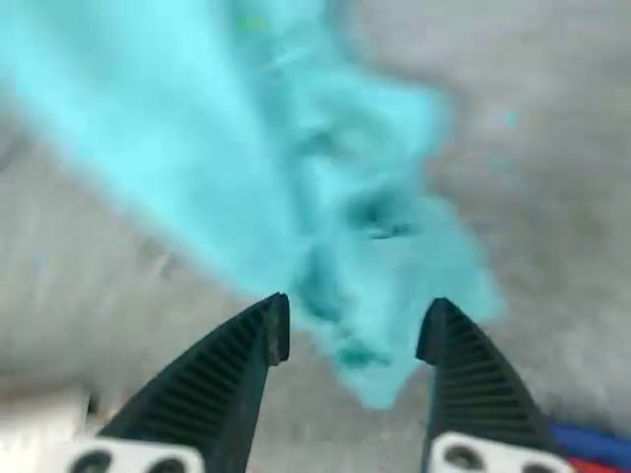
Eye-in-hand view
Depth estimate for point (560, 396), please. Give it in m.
0.271
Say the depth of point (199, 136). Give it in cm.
20.1
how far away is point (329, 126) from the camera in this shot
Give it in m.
0.201
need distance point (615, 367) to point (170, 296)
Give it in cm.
25.9
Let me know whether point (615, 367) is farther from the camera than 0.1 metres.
yes
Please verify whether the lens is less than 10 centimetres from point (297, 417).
no
